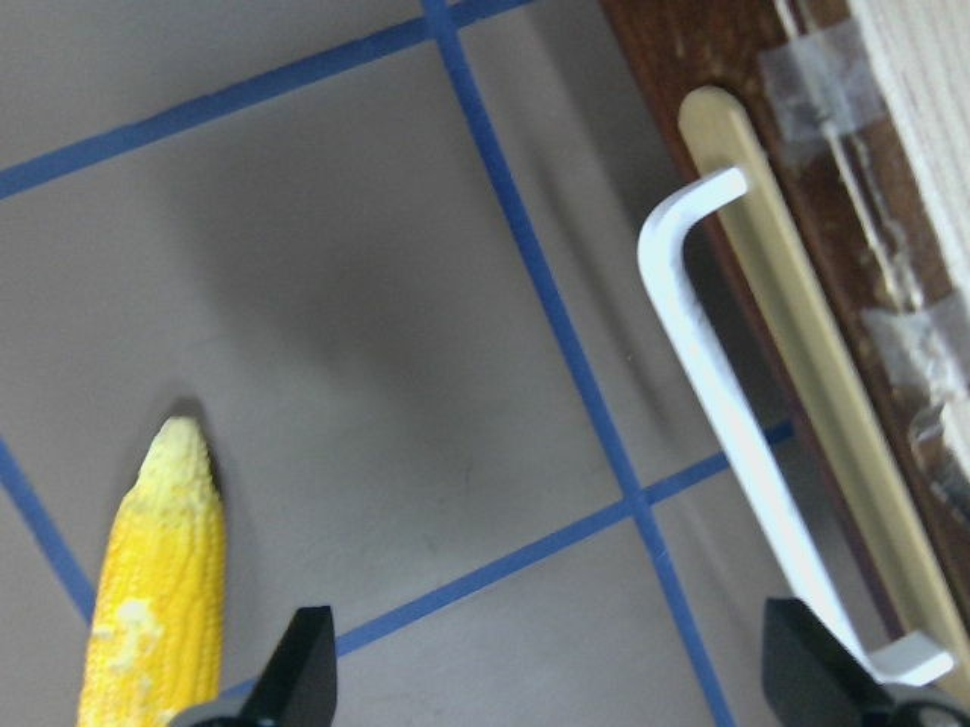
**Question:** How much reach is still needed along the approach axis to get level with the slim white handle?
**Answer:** 0.052 m

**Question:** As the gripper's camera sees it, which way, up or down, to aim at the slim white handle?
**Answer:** down

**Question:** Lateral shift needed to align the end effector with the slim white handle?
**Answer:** right: 0.118 m

